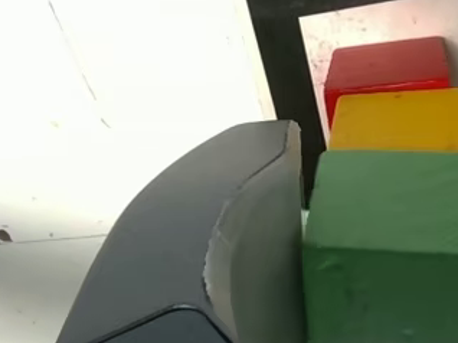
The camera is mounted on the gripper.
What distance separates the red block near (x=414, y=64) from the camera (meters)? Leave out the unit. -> 0.189
